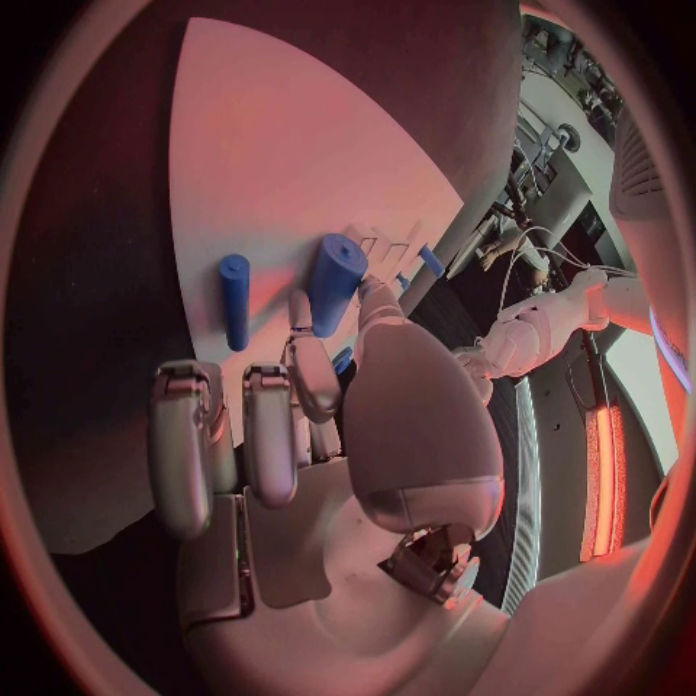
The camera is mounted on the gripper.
Of the spot at (506,442) and the spot at (326,250), the one nearer the lens is the spot at (326,250).
From where the picture was taken, the spot at (258,270) is about 99 millimetres away.
The camera is separated from the spot at (296,254) by 113 millimetres.
The spot at (413,244) appears at a camera distance of 218 millimetres.
Comparing the spot at (192,271) and the spot at (487,308), the more distant object is the spot at (487,308).
The distance separating the spot at (506,442) and the spot at (258,270) is roughly 2538 millimetres.
